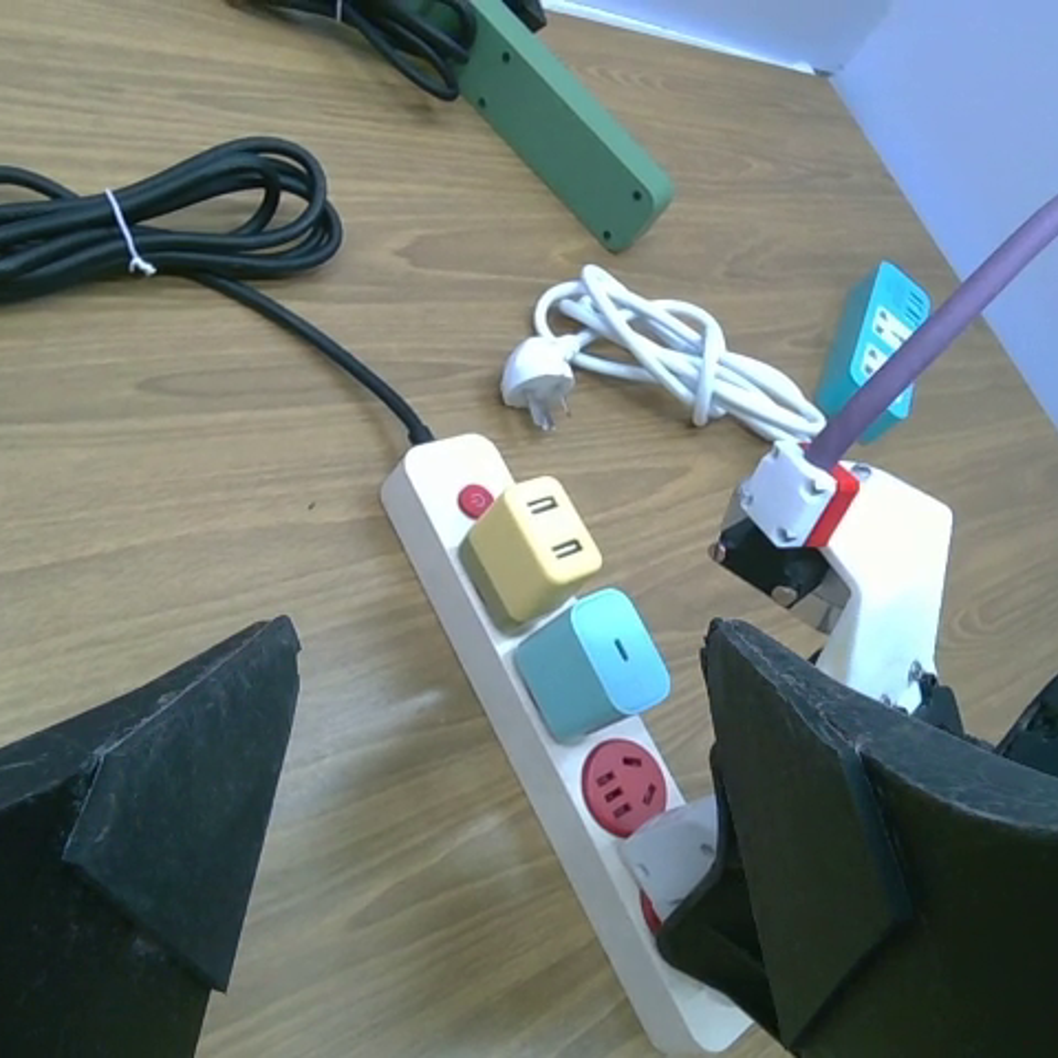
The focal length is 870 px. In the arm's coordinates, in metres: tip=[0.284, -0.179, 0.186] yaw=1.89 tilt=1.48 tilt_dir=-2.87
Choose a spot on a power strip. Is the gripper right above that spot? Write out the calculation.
Power strip: pixel (424, 492)
Spot straight below the gripper: (273, 855)
Error right in the image ≈ 0.030 m
Error up in the image ≈ 0.134 m
Image right, in the arm's axes = (cos(yaw), sin(yaw)) = (cos(1.89), sin(1.89)) = (-0.314, 0.949)
Image up, in the arm's axes = (-sin(yaw), cos(yaw)) = (-0.949, -0.314)
Move = error right × image right + error up × image up = 0.030 × (-0.314, 0.949) + 0.134 × (-0.949, -0.314) = (-0.137, -0.014) m
Goal = tip + move = (0.284, -0.179) + (-0.137, -0.014) = (0.147, -0.193) m
Distance to move = √((-0.137)² + (-0.014)²) = 0.138 m
Lined up (within 0.02 m)? 0.138 ≥ 0.02, so no
